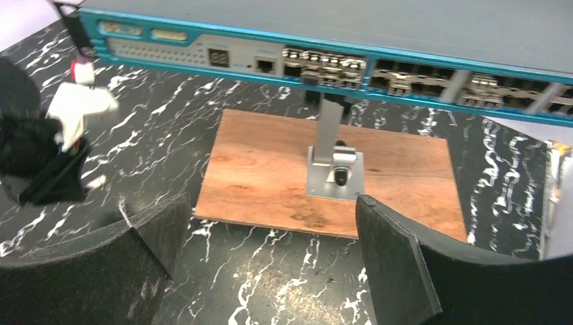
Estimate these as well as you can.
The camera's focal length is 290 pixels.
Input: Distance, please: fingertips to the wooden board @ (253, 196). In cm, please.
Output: 33.4 cm.
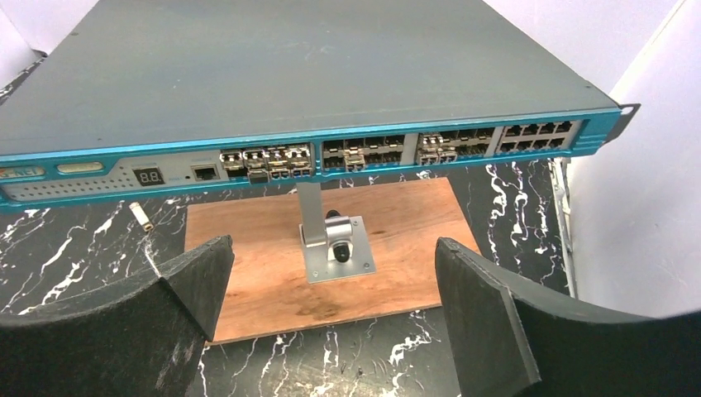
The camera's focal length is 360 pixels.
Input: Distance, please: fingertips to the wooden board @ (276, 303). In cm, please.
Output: 36.5 cm.
